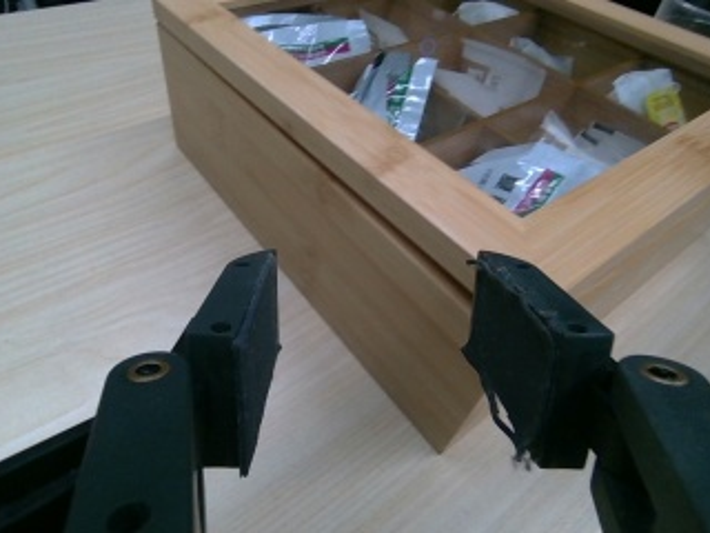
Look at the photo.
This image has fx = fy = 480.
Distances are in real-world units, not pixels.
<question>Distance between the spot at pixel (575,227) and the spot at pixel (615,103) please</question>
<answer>4.9 inches</answer>
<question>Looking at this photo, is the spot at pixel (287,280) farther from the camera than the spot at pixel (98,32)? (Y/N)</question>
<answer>N</answer>
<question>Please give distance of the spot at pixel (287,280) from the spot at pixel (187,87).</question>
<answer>4.3 inches</answer>
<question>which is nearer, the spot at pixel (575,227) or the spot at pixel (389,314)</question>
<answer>The spot at pixel (575,227)</answer>
